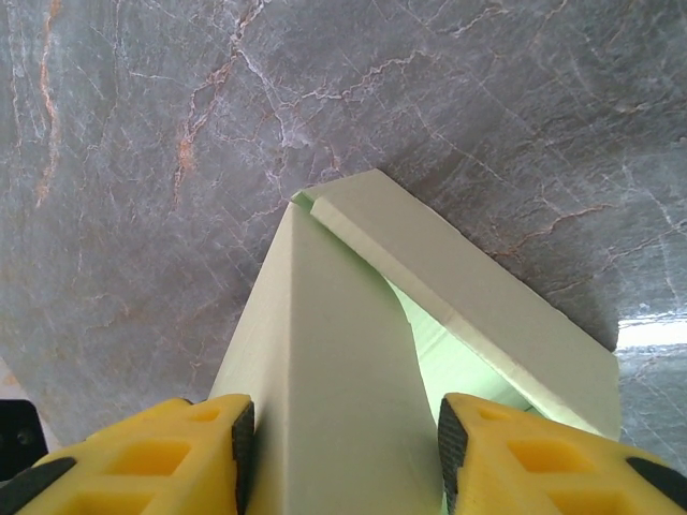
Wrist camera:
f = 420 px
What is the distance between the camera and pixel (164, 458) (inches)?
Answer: 2.8 in, roughly.
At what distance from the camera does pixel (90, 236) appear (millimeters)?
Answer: Roughly 283 mm from the viewpoint.
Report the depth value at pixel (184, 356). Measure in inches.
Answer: 11.2 in.
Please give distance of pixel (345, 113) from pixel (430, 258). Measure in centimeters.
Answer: 6.2 cm or so.
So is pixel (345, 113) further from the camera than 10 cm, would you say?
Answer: yep
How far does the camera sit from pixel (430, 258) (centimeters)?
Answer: The depth is 12.3 cm.
